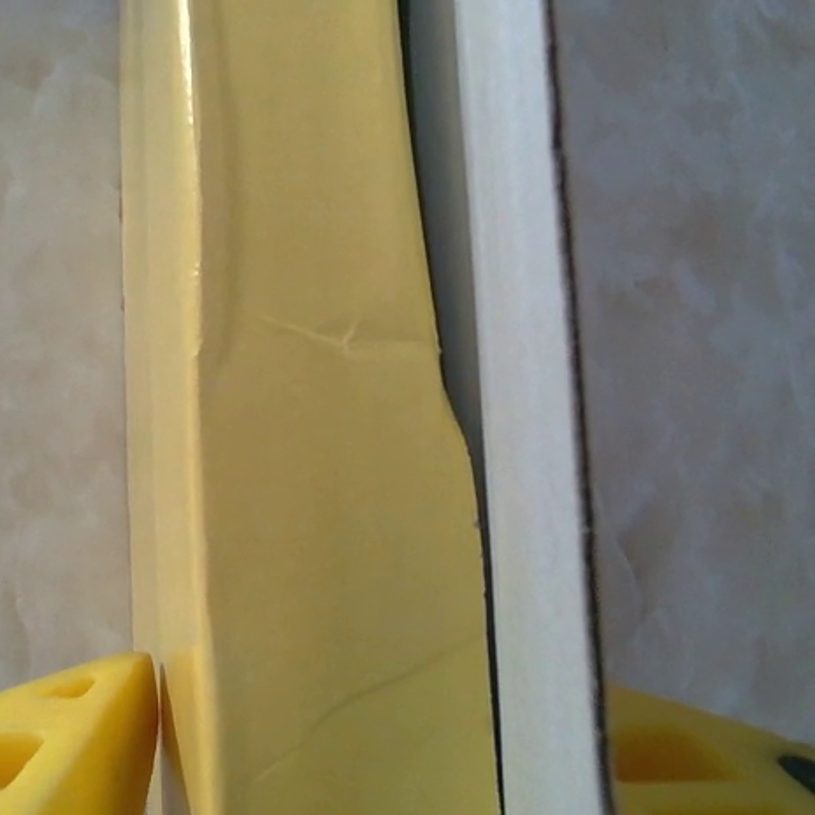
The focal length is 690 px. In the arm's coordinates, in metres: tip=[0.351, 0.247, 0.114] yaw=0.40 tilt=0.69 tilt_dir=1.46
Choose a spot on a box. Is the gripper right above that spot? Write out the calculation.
Box: at (313, 527)
Going straight down, the gripper lands at: (317, 690)
Error right in the image ≈ -0.013 m
Error up in the image ≈ 0.022 m
Image right, in the arm's axes = (cos(yaw), sin(yaw)) = (cos(0.40), sin(0.40)) = (0.921, 0.389)
Image up, in the arm's axes = (-sin(yaw), cos(yaw)) = (-0.389, 0.921)
Move = error right × image right + error up × image up = -0.013 × (0.921, 0.389) + 0.022 × (-0.389, 0.921) = (-0.021, 0.015) m
Target = tip + move = (0.351, 0.247) + (-0.021, 0.015) = (0.330, 0.262) m
Length of the move = √((-0.021)² + 0.015²) = 0.026 m
Lined up (within 0.02 m)? 0.026 ≥ 0.02, so no
